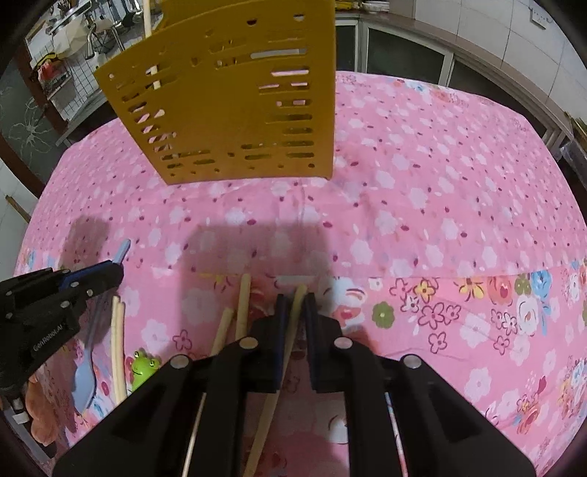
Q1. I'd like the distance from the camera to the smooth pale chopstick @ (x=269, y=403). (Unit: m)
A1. Approximately 0.100 metres.

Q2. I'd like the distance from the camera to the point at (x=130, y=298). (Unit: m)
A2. Approximately 0.134 metres.

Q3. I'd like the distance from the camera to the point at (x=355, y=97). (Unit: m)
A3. Approximately 0.212 metres.

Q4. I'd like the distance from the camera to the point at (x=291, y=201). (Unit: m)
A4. Approximately 0.156 metres.

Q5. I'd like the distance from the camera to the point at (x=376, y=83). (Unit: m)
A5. Approximately 0.229 metres.

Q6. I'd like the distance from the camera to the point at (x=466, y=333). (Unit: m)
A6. Approximately 0.103 metres.

